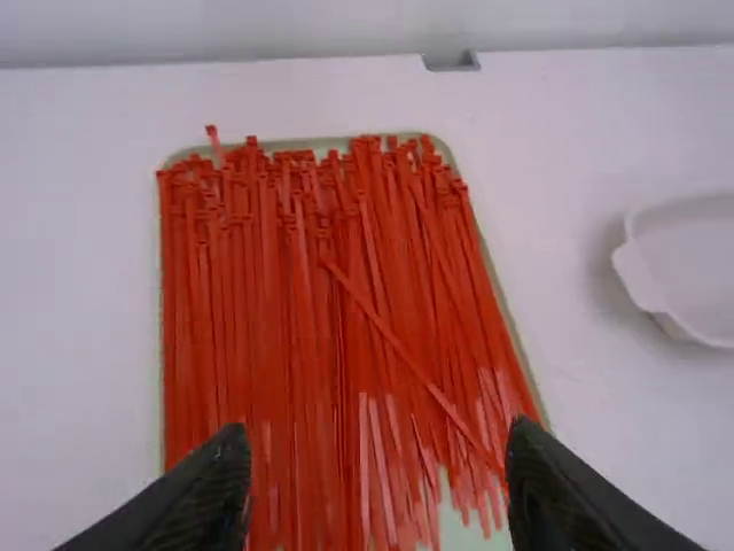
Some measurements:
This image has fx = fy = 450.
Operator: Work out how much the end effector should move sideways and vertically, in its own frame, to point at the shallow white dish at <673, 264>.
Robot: Move 272 mm to the right and 94 mm down.
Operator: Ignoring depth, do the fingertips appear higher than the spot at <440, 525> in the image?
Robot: Yes.
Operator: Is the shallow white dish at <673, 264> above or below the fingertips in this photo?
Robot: The shallow white dish at <673, 264> appears above the fingertips in the photo.
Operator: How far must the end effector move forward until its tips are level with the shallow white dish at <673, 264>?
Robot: 302 mm ahead.
